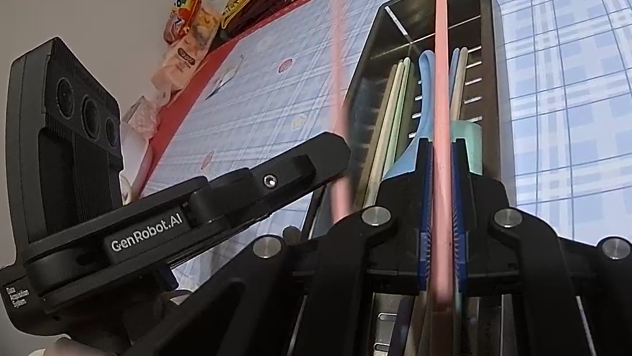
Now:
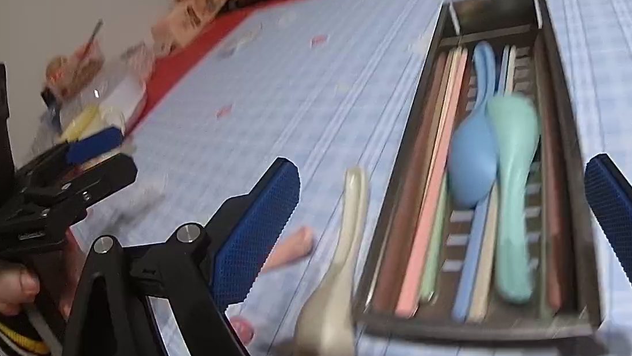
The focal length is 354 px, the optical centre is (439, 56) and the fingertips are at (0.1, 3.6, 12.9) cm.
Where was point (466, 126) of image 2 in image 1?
[396, 168]
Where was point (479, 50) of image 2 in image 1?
[423, 59]
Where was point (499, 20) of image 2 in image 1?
[451, 13]
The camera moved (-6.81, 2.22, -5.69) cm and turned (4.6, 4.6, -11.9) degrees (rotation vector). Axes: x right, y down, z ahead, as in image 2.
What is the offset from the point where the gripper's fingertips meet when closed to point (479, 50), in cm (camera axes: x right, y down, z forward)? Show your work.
In image 1: (423, 59)
Lens distortion: small
With the camera's turn undone = (423, 59) rotated by (-4.6, -4.6, 11.9) degrees = (391, 81)
Shift in x = 391 − 479 = -88 px
Pixels from centre = 391 − 439 = -48 px
Depth = (focal length × move right − pixels from centre × move ahead) / shift = (354 × (-6.81) − (-48) × (-5.69)) / (-88) = (-2410.74 − 273.12) / (-88) = -2683.86 / (-88) = 30.5 cm
Right of the camera = (x − centre x) × depth / focal length = (479 − 439) × 30.5 / 354 = 3.4 cm
Down from the camera = (y − centre y) × depth / focal length = (50 − 56) × 30.5 / 354 = -0.5 cm
From the fingertips = (right, down, depth) − fingertips = (3.4, -0.5, 30.5) − (0.1, 3.6, 12.9) = (3.3, -4.1, 17.6) cm
Between the fingers? no
